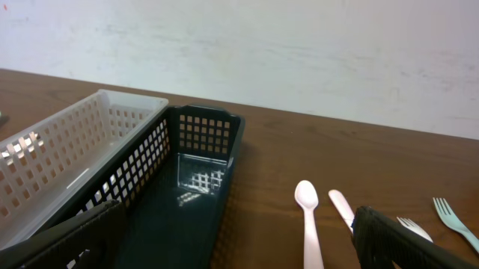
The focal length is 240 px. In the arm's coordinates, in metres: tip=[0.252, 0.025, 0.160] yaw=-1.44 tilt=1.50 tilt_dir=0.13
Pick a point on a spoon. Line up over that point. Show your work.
Spoon: at (304, 193)
Spot straight below the gripper: below the picture
Gap right in the picture ~ 0.102 m
Gap up in the picture ~ 0.203 m
Picture right, in the arm's axes = (cos(yaw), sin(yaw)) = (cos(-1.44), sin(-1.44)) = (0.130, -0.991)
Picture up, in the arm's axes = (-sin(yaw), cos(yaw)) = (0.991, 0.130)
Move = gap right * picture right + gap up * picture up = 0.102 * (0.130, -0.991) + 0.203 * (0.991, 0.130) = (0.214, -0.075) m
Goal = tip + move = (0.252, 0.025) + (0.214, -0.075) = (0.466, -0.050) m
Distance to move = sqrt(0.214**2 + (-0.075)**2) = 0.227 m
Lined up before the move (within 0.02 m)? 0.227 >= 0.02, so no
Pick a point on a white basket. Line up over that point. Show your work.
White basket: at (55, 154)
Spot straight below the gripper: below the picture
Gap right in the picture ~ -0.236 m
Gap up in the picture ~ 0.194 m
Picture right, in the arm's axes = (cos(yaw), sin(yaw)) = (cos(-1.44), sin(-1.44)) = (0.130, -0.991)
Picture up, in the arm's axes = (-sin(yaw), cos(yaw)) = (0.991, 0.130)
Move = gap right * picture right + gap up * picture up = -0.236 * (0.130, -0.991) + 0.194 * (0.991, 0.130) = (0.162, 0.259) m
Goal = tip + move = (0.252, 0.025) + (0.162, 0.259) = (0.414, 0.284) m
Distance to move = sqrt(0.162**2 + 0.259**2) = 0.305 m
Lined up before the move (within 0.02 m)? 0.305 >= 0.02, so no
